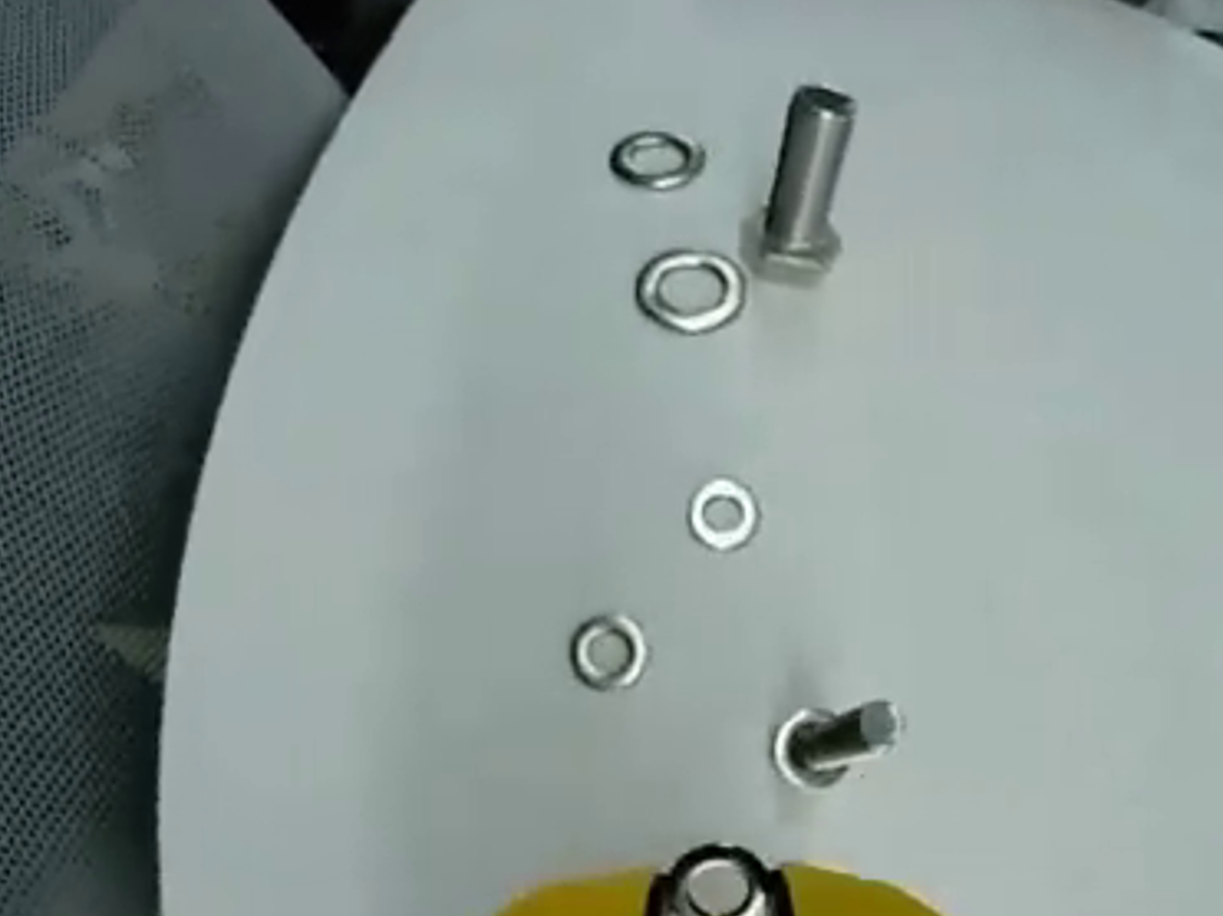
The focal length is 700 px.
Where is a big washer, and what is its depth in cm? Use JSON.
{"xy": [690, 294], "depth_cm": 21.7}
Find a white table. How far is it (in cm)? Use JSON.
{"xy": [1181, 532], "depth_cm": 20.0}
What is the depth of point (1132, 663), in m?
0.184
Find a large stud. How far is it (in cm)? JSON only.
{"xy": [805, 176], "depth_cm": 18.3}
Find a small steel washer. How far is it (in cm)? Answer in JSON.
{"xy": [720, 887], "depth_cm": 12.6}
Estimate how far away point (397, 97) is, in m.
0.258
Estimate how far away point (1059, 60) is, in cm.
30.7
